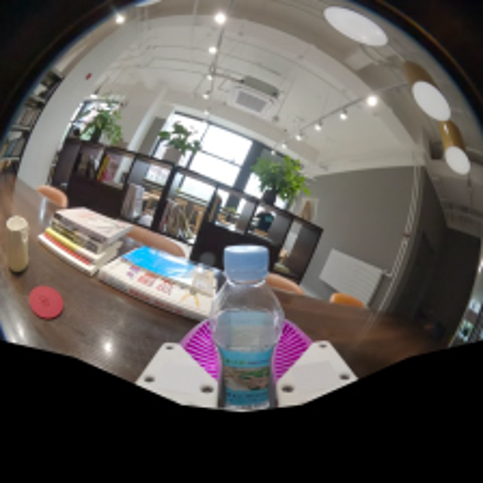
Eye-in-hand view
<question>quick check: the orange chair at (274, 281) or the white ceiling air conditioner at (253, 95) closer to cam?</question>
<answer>orange chair</answer>
